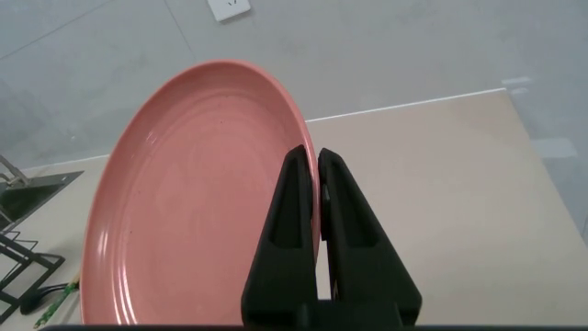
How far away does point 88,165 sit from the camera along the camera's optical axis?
3.399 feet

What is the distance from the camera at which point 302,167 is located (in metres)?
0.10

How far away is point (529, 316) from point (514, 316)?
0.038ft

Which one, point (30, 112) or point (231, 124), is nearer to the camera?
point (231, 124)

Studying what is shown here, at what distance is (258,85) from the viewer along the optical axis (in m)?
0.14

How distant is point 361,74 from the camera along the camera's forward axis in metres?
0.62

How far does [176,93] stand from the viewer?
0.17 m

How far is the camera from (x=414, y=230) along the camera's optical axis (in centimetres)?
37.6

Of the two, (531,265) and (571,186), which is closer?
(531,265)

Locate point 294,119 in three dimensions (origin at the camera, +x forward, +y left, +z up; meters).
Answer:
(0.119, -0.001, 0.019)

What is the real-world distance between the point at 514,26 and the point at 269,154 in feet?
1.89

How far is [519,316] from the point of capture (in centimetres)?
26.8

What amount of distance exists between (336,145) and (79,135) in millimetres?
936

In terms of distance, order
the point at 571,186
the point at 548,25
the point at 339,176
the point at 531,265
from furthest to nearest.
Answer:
the point at 571,186 → the point at 548,25 → the point at 531,265 → the point at 339,176

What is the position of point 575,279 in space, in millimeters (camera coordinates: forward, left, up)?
(275, -262, -103)

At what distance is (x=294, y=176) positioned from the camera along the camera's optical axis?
0.335 feet

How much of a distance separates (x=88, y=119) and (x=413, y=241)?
3.371ft

